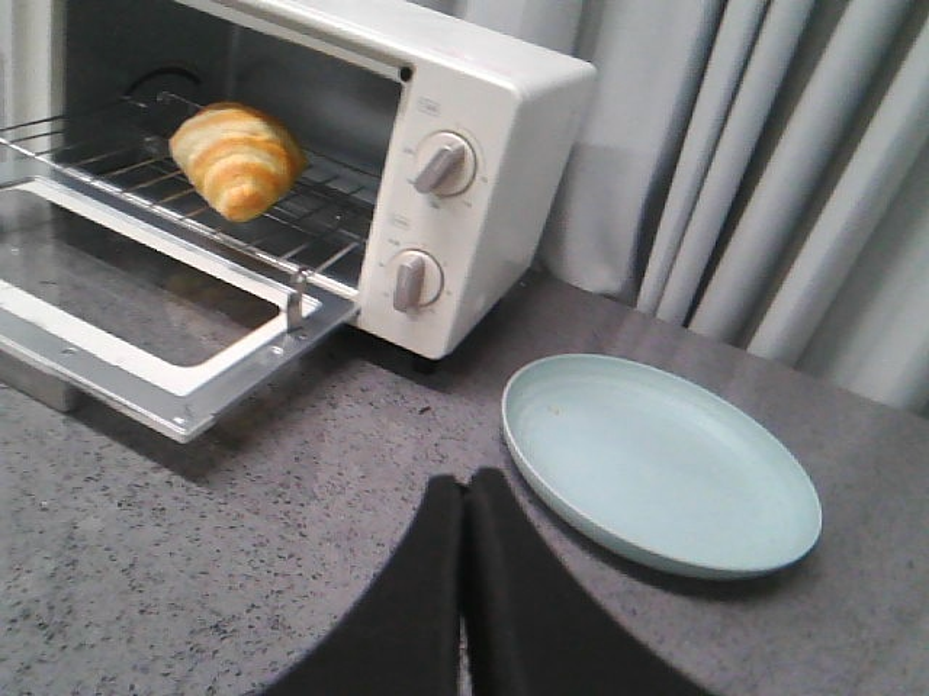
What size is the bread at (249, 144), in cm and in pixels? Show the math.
Real span: about 7.2 cm
Endpoints: (198, 189), (278, 120)
Apparent span = sqrt((278 - 198)^2 + (189 - 120)^2) = 106 px
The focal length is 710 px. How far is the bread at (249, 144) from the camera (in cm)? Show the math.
Depth = focal length * real span / apparent span = 710 * 7.2 / 106 = 48.2 cm
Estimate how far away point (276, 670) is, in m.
0.275
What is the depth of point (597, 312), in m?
0.652
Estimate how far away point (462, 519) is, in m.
0.095
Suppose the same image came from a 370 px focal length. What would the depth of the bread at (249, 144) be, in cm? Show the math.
Depth = focal length * real span / apparent span = 370 * 7.2 / 106 = 25.1 cm
